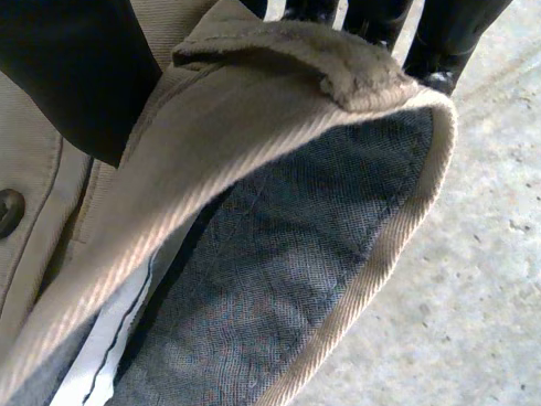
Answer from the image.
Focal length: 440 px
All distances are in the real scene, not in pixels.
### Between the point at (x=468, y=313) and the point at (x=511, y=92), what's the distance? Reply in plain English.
roughly 319 mm

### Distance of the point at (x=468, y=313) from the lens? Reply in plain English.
Depth: 594 mm.

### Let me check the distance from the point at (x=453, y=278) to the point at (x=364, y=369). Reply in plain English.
Close to 174 mm.

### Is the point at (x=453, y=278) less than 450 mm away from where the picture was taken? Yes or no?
No

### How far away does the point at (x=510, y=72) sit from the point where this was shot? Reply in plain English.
The point at (x=510, y=72) sits about 634 mm away.

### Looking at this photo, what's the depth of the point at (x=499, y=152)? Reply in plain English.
It's 619 mm away.

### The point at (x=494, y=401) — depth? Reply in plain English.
Maybe 569 mm.

